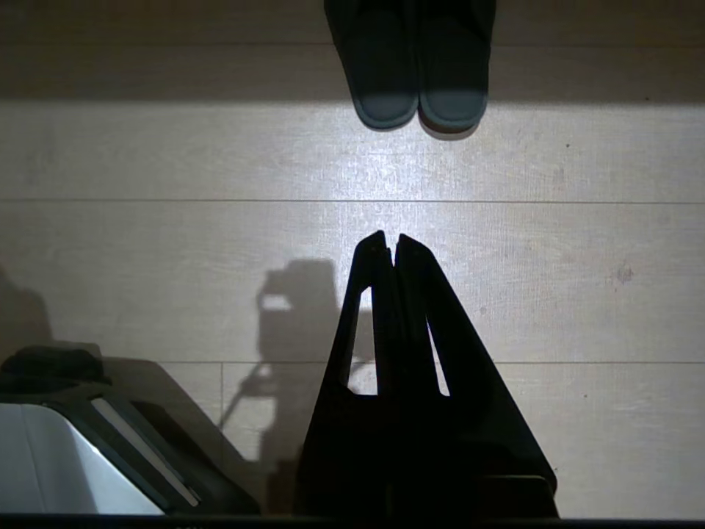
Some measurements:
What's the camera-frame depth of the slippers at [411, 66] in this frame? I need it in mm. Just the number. 565
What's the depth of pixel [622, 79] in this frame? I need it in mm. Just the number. 576
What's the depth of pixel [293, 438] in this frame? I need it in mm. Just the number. 570
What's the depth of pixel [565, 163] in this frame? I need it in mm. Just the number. 576
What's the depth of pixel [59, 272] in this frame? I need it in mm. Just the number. 577
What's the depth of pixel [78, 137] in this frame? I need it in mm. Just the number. 582
